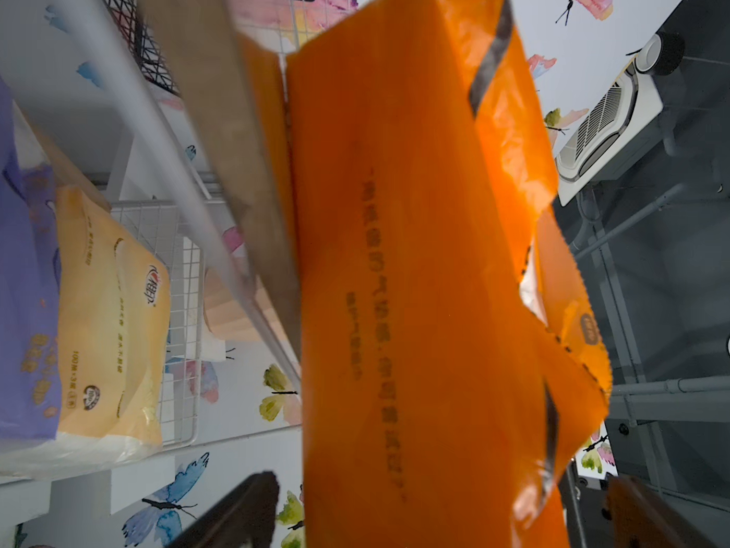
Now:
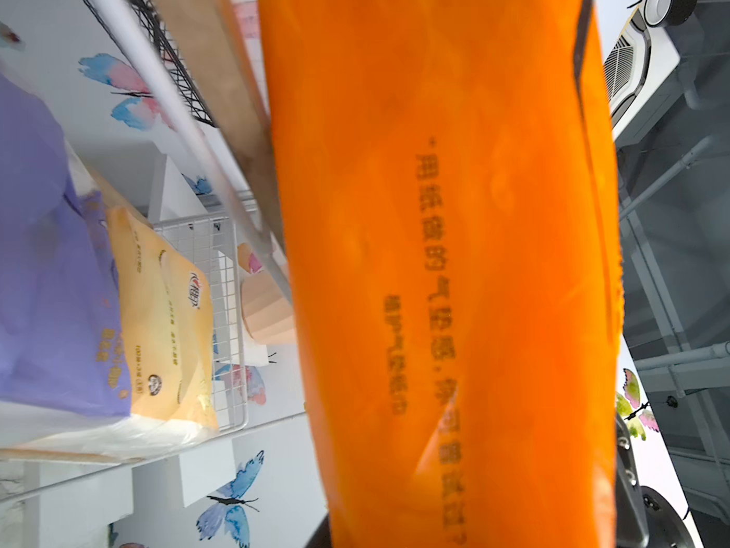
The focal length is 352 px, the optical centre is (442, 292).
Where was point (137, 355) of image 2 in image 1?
[73, 363]
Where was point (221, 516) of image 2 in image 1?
[152, 521]
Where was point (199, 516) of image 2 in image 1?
[126, 520]
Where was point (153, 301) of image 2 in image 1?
[101, 299]
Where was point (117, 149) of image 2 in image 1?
[80, 110]
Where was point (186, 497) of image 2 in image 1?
[114, 504]
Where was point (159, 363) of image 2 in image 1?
[100, 371]
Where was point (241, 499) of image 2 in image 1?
[177, 503]
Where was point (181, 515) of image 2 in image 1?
[105, 522]
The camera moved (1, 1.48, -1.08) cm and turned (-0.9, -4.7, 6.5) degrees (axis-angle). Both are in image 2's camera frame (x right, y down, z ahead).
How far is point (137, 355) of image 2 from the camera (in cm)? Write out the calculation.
Match in image 1: (73, 363)
Lens distortion: small
Without the rotation = (73, 363) rotated by (0.9, 4.7, -6.5) degrees = (139, 389)
Shift in y = 389 - 355 = 34 px
Pixels from centre = 389 - 292 = 97 px
Depth = (focal length × move down - pixels from centre × move ahead) / shift = (352 × 1.48 - 97 × (-1.08)) / 34 = (520.96 - (-104.76)) / 34 = 625.72 / 34 = 18.4 cm
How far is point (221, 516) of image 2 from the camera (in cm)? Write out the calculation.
Match in image 1: (152, 521)
Lens distortion: small, but non-square pixels can throw off triangulation
Estimated depth ≈ 58.3 cm
